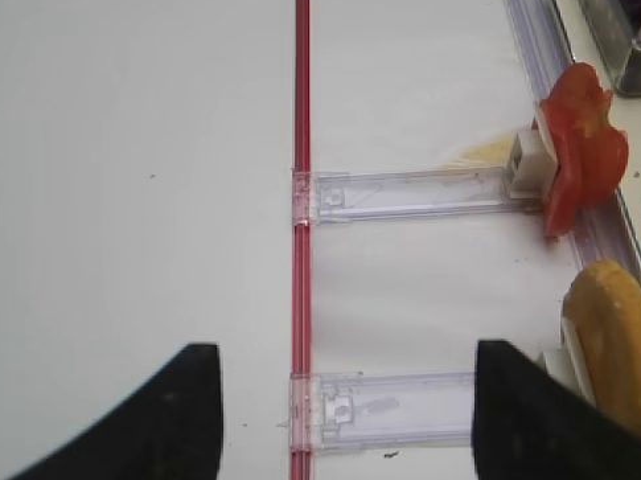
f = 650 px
A string stretched from the spot at (407, 146) to the spot at (187, 216) would measure 15.0 cm.
Checking the spot at (407, 146) against the spot at (374, 415), the one with less depth is the spot at (374, 415).
The spot at (187, 216) lies at roughly 41.1 cm from the camera.
